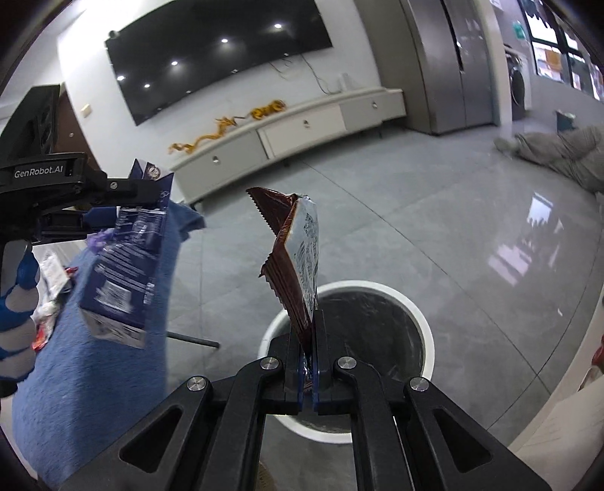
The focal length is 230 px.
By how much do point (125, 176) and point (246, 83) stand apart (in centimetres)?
117.9

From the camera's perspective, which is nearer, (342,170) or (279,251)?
(279,251)

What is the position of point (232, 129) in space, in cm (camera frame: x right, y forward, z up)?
(-52.1, 140.6, 90.2)

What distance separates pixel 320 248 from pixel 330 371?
0.80 meters

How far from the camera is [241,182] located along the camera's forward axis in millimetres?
1702

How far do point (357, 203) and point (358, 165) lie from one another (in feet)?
1.45

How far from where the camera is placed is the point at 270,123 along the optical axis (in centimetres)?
132.0

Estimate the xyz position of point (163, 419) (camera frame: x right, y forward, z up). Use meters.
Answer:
(-0.044, 0.049, -0.050)

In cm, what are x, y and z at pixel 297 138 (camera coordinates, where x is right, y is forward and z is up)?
(-6.1, 144.1, 80.9)

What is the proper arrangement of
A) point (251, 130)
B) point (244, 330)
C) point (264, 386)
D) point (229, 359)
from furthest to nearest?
point (251, 130) > point (244, 330) > point (229, 359) > point (264, 386)

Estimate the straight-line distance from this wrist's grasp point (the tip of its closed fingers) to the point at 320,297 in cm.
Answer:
24.4

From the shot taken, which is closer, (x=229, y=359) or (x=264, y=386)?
(x=264, y=386)

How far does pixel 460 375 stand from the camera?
1.314 ft

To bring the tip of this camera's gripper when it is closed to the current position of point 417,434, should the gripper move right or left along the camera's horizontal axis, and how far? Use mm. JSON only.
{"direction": "right", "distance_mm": 32}

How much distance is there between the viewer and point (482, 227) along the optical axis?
0.69 meters

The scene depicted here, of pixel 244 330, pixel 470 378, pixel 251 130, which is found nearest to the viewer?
pixel 470 378

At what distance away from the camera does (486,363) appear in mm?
389

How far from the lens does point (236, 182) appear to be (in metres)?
1.74

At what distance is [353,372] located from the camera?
74 mm

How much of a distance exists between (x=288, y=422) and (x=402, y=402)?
0.24 metres

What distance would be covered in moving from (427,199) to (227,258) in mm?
922

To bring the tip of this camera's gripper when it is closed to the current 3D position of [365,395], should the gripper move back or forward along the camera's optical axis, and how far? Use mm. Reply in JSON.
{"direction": "back", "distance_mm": 67}

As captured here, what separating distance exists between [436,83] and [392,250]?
144.1 centimetres

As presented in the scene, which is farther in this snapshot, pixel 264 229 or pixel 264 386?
pixel 264 229

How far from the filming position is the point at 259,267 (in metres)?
0.89

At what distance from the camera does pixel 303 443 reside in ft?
1.32

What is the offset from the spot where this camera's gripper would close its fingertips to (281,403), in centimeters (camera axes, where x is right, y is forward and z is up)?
(-0.9, -6.2, -1.3)
